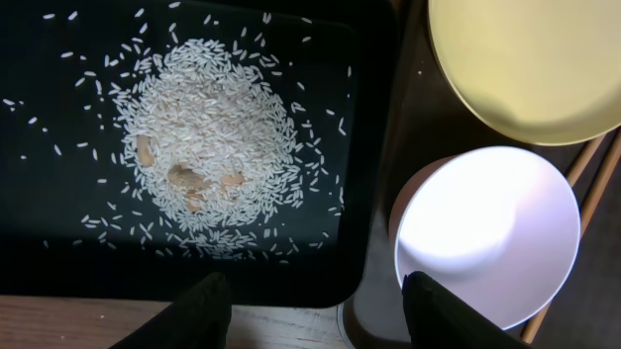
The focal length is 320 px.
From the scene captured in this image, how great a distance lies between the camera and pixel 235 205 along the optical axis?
21.6 centimetres

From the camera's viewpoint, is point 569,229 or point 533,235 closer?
point 569,229

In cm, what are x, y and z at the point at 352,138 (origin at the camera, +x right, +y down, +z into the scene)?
(2.8, -2.4, 21.8)

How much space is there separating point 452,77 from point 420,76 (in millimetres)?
21

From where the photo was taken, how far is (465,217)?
0.766 ft

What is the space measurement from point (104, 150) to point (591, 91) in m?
0.336

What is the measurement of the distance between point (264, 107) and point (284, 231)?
0.283ft

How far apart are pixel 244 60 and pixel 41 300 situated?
0.213 metres

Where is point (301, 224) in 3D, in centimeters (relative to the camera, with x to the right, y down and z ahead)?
(-0.6, 3.5, 22.6)

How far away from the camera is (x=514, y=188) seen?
217mm

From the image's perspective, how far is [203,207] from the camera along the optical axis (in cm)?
21.4

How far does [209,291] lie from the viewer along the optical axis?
0.273ft

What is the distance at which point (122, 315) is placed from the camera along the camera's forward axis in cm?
22.7

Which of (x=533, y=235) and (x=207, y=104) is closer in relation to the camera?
(x=207, y=104)

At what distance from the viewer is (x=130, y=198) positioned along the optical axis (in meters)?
0.211

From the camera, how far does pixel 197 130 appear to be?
19.5cm

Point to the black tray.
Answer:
(54, 264)
